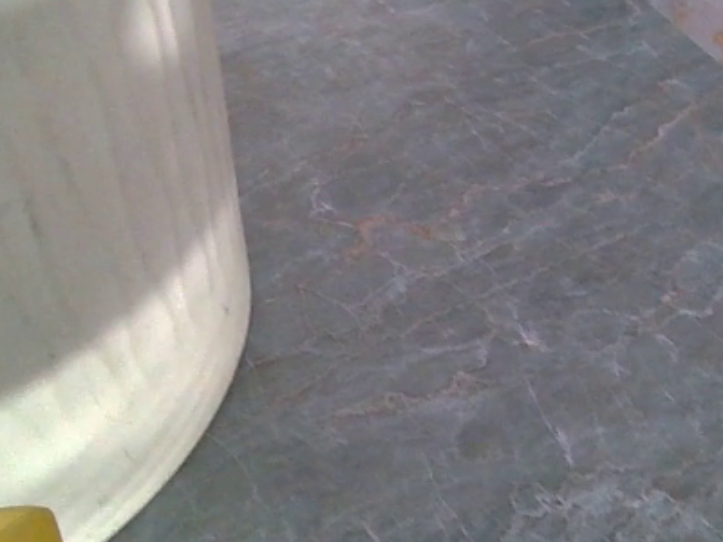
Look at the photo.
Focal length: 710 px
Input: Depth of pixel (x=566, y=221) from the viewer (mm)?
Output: The depth is 276 millimetres.
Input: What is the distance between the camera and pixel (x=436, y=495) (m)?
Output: I'd say 0.198 metres.
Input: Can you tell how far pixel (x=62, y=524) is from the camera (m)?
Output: 0.173 metres or so.
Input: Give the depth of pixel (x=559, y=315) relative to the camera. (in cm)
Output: It's 24.2 centimetres away.
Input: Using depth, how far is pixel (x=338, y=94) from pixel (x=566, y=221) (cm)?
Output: Best guess: 13.6 centimetres.
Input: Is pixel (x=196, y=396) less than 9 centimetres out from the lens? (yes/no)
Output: no
